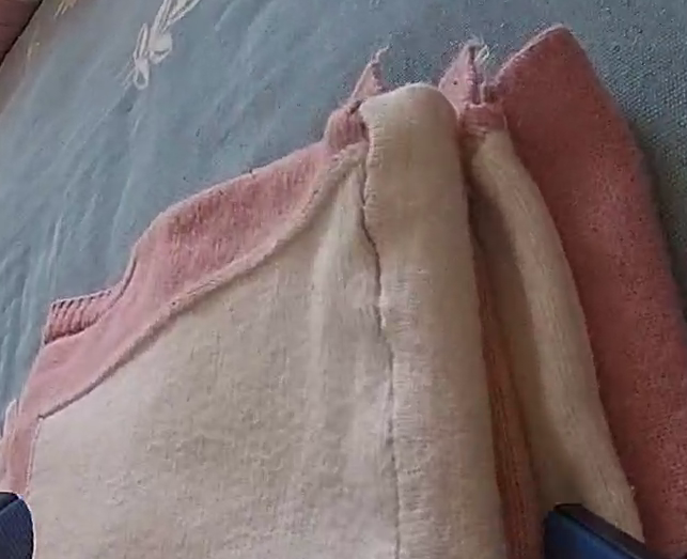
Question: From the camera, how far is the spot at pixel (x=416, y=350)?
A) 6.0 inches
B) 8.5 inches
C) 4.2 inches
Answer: A

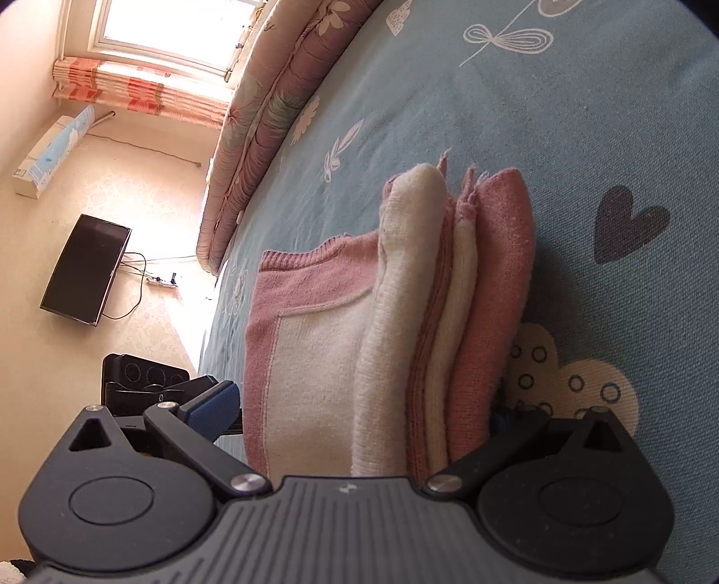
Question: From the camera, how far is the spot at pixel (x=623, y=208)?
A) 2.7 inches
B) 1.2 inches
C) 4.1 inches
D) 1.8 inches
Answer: C

